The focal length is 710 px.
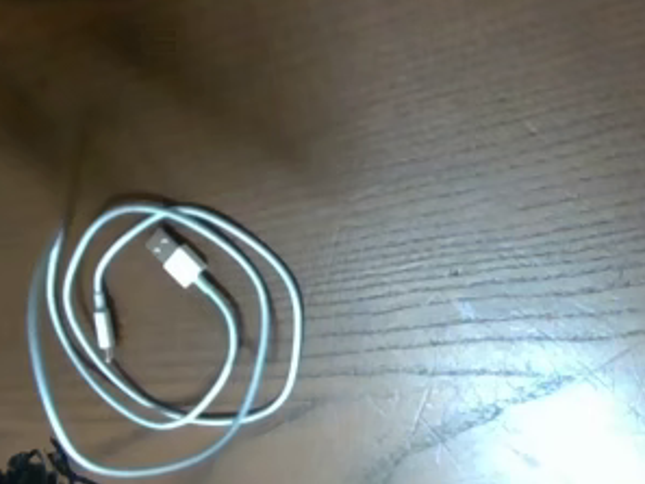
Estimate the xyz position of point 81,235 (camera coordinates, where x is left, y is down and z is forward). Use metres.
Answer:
(0.106, -0.002, 0.327)

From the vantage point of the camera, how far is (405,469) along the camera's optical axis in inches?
12.25

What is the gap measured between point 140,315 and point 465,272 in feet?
0.498

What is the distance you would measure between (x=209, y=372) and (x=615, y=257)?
185 mm

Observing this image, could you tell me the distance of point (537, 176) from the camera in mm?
252

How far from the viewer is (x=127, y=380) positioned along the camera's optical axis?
346 millimetres

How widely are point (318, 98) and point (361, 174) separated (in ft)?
0.108

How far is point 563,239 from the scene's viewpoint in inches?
10.08

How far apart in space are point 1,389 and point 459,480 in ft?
0.772

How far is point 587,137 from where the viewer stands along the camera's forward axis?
24.2 centimetres

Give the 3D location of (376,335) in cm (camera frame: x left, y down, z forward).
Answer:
(-2.4, 3.9, 29.4)

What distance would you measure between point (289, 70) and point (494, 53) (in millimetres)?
77

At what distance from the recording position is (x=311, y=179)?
0.282m

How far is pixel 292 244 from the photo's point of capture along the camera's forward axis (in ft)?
0.964

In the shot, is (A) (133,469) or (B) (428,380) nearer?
(B) (428,380)

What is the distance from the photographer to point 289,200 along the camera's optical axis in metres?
0.288

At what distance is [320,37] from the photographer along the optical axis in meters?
0.263

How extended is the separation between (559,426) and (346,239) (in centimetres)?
11.7

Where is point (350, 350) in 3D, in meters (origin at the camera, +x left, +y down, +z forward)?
(-0.013, 0.047, 0.301)

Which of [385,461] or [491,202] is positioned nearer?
[491,202]

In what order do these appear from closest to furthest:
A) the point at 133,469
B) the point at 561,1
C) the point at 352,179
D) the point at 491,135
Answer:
the point at 561,1
the point at 491,135
the point at 352,179
the point at 133,469

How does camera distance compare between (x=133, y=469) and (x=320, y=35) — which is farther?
(x=133, y=469)

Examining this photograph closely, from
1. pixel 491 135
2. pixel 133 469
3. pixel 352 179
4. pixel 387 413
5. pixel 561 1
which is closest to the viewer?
pixel 561 1
